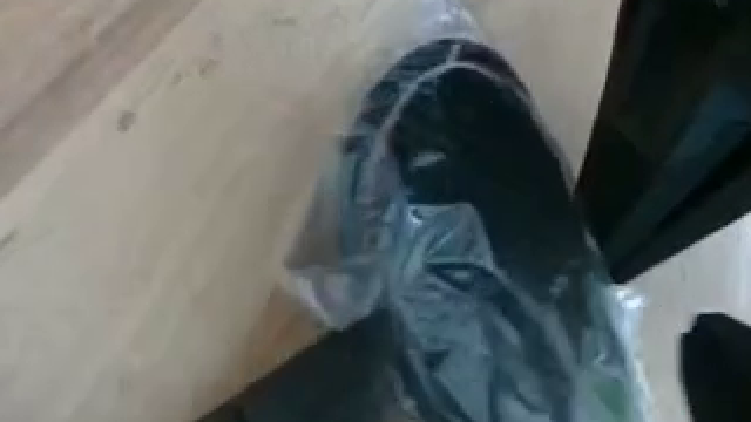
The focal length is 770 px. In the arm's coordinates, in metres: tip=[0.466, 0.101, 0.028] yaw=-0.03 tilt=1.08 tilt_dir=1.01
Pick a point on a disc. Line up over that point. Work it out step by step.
Disc: pixel (491, 334)
Where the gripper would land: (498, 349)
Error right in the image: about -0.001 m
Error up in the image: about 0.003 m
Image right, in the arm's axes = (cos(yaw), sin(yaw)) = (cos(-0.03), sin(-0.03)) = (1.000, -0.030)
Image up, in the arm's axes = (-sin(yaw), cos(yaw)) = (0.030, 1.000)
Move = error right * image right + error up * image up = -0.001 * (1.000, -0.030) + 0.003 * (0.030, 1.000) = (-0.001, 0.003) m
Goal = tip + move = (0.466, 0.101) + (-0.001, 0.003) = (0.465, 0.104) m
Distance to move = sqrt((-0.001)^2 + 0.003^2) = 0.003 m
Lined up already (within 0.02 m)? 0.003 < 0.02, so yes
